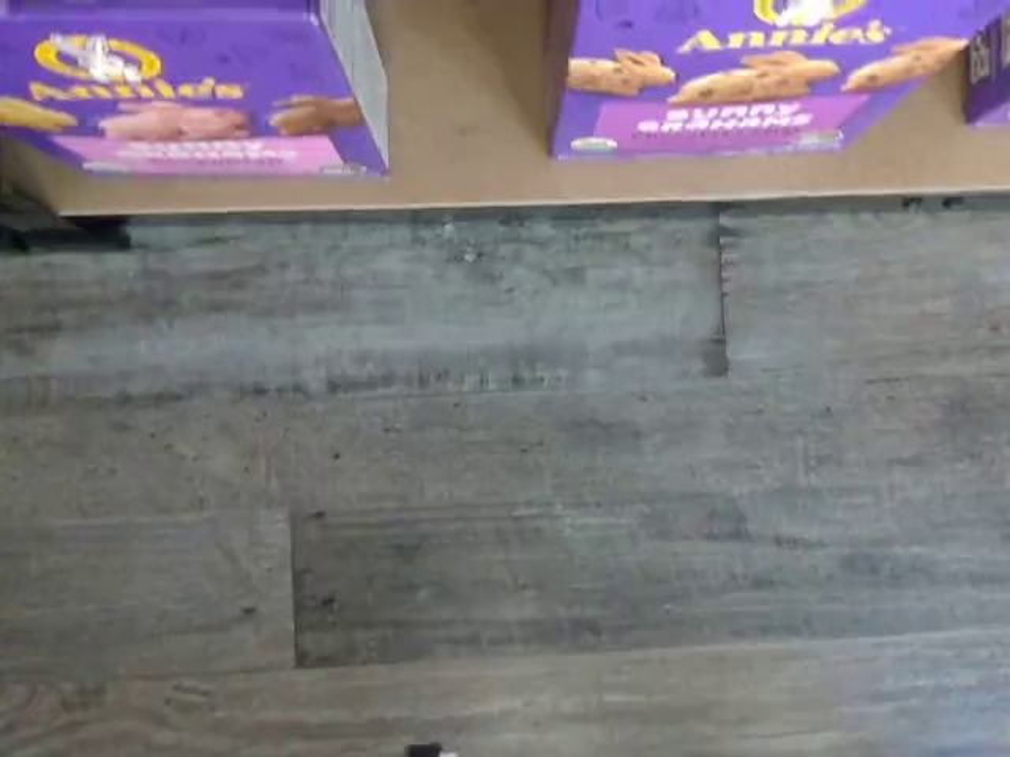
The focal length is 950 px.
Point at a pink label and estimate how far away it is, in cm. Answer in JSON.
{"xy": [264, 153], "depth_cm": 39.1}
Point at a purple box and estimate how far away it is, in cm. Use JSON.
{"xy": [155, 87], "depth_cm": 30.2}
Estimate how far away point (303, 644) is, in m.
0.51
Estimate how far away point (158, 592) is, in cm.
51.0
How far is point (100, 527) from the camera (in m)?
0.51
